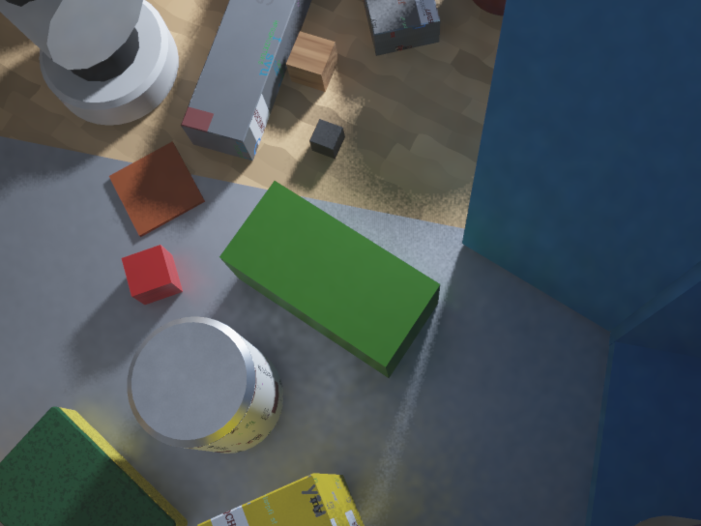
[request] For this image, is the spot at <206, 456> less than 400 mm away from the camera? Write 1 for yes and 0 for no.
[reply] 0
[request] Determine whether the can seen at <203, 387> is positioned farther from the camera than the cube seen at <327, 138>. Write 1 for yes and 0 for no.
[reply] 0
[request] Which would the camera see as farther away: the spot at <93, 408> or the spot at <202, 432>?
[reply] My answer is the spot at <93, 408>.
